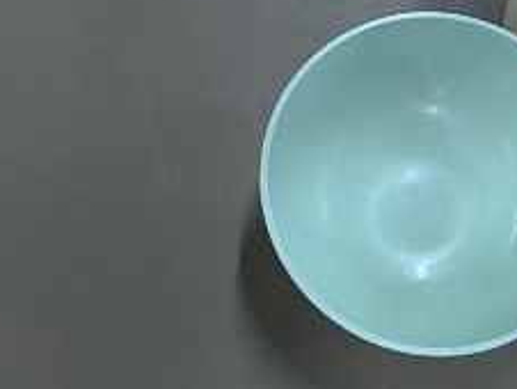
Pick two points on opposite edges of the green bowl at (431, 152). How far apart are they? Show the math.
Actual size ~ 13.4 cm
Edge pixels: (434, 12), (434, 353)
Size in pixels = 353 - 12 = 341 px
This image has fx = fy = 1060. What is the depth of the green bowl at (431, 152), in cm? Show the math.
Distance = focal length * actual size / size in pixels = 1060 * 13.4 / 341 = 41.7 cm
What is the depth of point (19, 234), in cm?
44.9
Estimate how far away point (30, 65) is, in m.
0.466
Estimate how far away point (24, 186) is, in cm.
45.3
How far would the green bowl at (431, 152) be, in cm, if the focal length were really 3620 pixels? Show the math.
Distance = focal length * actual size / size in pixels = 3620 * 13.4 / 341 = 142.3 cm
